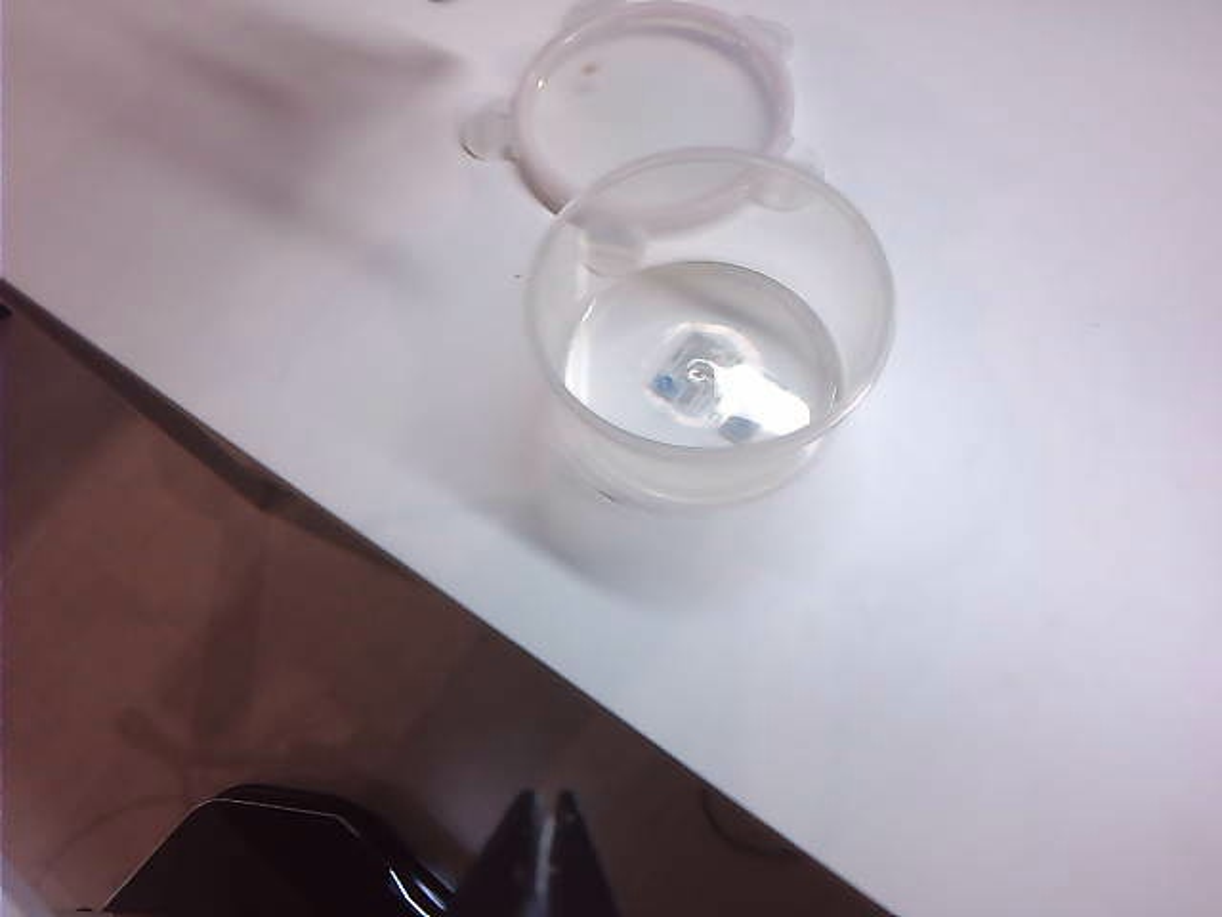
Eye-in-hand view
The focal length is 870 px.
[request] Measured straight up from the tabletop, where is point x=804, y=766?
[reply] It's 0.000 meters up.
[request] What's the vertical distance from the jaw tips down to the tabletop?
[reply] I'd estimate 0.282 meters.
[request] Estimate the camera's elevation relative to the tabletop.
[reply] The camera is at 0.384 meters.
